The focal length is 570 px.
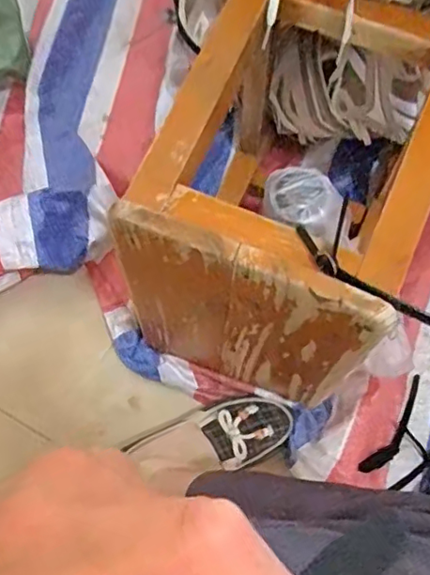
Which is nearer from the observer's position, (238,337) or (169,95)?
(238,337)

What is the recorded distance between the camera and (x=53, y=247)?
71.9 cm

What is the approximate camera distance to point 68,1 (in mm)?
929

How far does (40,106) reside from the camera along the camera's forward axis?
826 millimetres

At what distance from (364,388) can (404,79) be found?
1.168 feet

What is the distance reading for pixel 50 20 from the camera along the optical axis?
90.5 centimetres

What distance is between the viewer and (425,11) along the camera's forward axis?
1.707 ft

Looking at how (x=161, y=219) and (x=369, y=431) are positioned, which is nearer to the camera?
(x=161, y=219)

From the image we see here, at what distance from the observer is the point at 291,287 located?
0.407 m

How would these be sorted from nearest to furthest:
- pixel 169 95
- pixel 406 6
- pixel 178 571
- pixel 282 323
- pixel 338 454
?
1. pixel 178 571
2. pixel 282 323
3. pixel 406 6
4. pixel 338 454
5. pixel 169 95

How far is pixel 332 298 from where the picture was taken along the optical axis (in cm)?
40.2

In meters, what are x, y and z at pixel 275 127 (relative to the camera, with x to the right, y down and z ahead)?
(0.083, -0.213, 0.798)

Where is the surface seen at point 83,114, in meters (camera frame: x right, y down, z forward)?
(-0.194, -0.251, 0.879)

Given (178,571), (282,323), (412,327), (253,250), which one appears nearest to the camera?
(178,571)

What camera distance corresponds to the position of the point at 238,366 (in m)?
0.648

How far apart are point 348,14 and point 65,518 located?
0.500 meters

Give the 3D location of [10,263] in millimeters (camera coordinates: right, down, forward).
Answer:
(-243, -26, 692)

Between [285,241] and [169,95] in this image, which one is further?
[169,95]

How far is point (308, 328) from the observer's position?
460 mm

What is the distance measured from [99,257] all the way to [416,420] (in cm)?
44.8

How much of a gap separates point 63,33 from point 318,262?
689mm

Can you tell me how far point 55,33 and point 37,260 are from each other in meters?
0.404

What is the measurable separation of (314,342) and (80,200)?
377 mm
